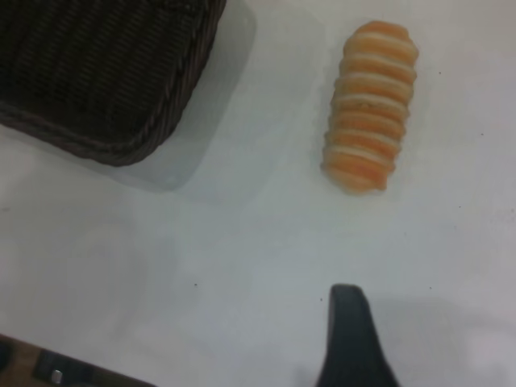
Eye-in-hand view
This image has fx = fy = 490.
Give your best guess for how wide the bread at 371,104 is. A rough figure will do. Answer: 6 centimeters
What is the true length of the bread at 371,104, not its size in pixels? A rough figure will do. Answer: 15 centimeters
